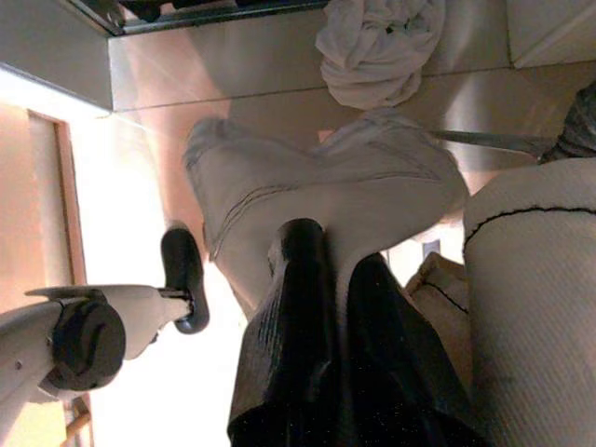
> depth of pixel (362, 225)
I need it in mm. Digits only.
101
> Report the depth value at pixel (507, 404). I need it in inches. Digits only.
2.8
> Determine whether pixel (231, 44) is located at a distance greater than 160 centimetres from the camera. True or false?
false
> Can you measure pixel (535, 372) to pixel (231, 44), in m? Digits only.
0.683
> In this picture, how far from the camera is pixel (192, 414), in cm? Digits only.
70.0
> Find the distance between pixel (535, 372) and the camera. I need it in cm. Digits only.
7.0
